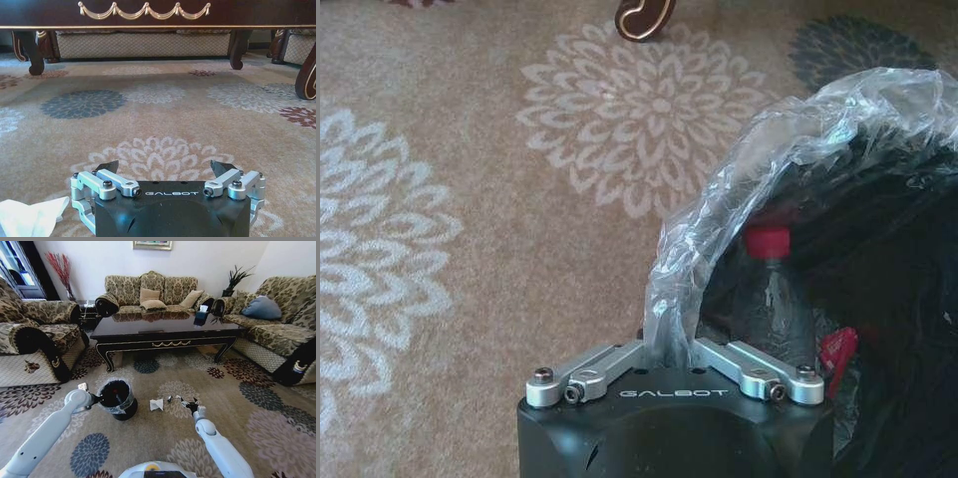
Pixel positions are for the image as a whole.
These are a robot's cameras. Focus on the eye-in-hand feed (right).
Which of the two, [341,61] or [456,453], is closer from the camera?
[456,453]

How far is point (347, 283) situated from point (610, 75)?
0.484 metres

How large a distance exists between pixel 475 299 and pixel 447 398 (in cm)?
11.1

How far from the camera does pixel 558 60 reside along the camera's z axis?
2.145 ft

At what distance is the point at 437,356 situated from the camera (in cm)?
42.9

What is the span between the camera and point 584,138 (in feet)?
1.947

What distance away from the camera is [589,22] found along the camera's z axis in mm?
708

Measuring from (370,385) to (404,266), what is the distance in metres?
0.135

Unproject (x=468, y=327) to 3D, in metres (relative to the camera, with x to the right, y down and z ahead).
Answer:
(-0.197, 0.096, 0.447)

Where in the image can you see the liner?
(720,208)

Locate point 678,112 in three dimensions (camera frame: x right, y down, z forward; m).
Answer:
(0.062, -0.217, 0.648)

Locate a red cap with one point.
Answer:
[768,242]

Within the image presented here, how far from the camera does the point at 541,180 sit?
0.548 m

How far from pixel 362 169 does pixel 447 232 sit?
0.481ft

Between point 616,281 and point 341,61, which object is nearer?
point 616,281

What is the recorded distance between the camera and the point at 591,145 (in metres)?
0.589

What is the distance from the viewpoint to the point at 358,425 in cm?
38.9

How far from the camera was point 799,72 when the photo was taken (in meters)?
0.751
